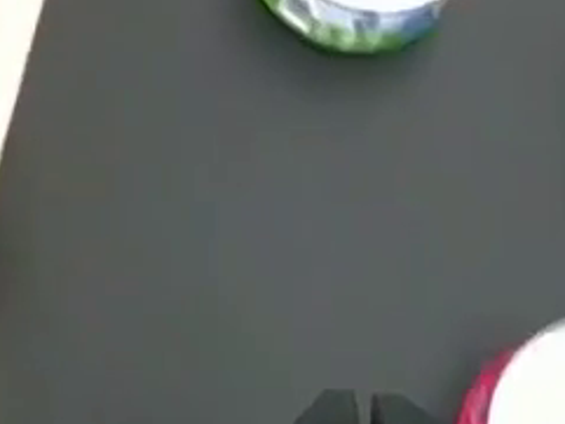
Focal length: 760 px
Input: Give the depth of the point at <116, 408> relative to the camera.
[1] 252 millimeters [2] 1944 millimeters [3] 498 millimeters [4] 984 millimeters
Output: 1
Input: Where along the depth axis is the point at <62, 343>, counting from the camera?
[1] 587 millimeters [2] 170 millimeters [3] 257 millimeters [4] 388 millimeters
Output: 3
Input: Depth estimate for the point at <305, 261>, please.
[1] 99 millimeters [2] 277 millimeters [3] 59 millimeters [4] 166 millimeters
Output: 2
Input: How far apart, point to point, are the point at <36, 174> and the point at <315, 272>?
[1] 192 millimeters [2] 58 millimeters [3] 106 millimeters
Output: 3
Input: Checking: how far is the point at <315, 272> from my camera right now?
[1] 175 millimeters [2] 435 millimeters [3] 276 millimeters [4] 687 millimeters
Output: 3
